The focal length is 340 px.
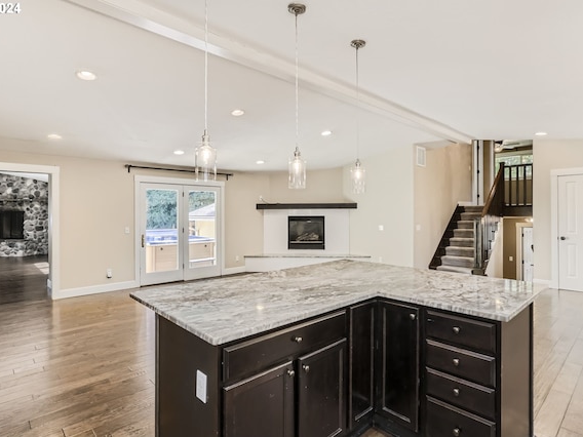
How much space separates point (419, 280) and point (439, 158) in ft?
18.8

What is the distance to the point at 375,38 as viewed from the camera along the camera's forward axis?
2602mm

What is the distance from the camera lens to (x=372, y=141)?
611 centimetres

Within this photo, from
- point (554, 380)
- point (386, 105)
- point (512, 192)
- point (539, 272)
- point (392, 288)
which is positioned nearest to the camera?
point (392, 288)

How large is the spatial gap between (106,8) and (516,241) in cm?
947

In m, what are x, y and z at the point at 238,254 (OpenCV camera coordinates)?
(-1.25, 0.87, 8.11)

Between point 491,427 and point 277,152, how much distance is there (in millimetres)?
5265

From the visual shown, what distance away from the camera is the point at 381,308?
218cm

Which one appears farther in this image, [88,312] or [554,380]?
[88,312]

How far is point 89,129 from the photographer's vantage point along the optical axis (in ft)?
14.7

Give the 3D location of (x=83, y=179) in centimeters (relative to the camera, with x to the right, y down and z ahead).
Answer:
(-362, -69, 604)

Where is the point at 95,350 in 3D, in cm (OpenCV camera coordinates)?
(-202, 137, 358)

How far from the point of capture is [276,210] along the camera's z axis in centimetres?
830

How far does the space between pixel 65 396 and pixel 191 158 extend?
442 centimetres

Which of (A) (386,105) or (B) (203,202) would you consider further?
(B) (203,202)

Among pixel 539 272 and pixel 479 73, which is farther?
pixel 539 272

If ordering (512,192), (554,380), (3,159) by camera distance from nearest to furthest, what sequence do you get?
1. (554,380)
2. (3,159)
3. (512,192)

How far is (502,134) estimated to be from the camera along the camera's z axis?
5.66m

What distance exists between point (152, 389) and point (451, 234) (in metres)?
6.90

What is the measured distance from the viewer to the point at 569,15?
218 cm

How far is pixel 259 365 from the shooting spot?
157cm

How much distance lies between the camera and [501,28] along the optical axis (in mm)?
2370

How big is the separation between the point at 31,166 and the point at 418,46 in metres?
5.89
